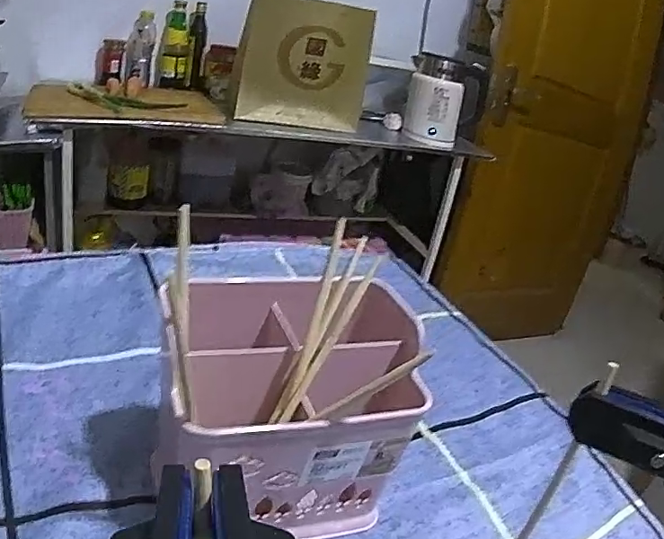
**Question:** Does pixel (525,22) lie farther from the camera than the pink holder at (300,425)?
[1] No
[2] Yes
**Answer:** [2] Yes

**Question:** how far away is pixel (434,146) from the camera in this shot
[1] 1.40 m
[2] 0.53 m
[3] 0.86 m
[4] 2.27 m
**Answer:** [1] 1.40 m

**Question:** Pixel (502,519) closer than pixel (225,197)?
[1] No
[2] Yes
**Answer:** [2] Yes

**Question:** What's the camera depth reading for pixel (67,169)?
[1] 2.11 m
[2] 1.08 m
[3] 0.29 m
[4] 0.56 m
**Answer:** [2] 1.08 m

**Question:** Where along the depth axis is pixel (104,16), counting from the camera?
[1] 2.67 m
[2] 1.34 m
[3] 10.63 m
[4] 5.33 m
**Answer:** [2] 1.34 m

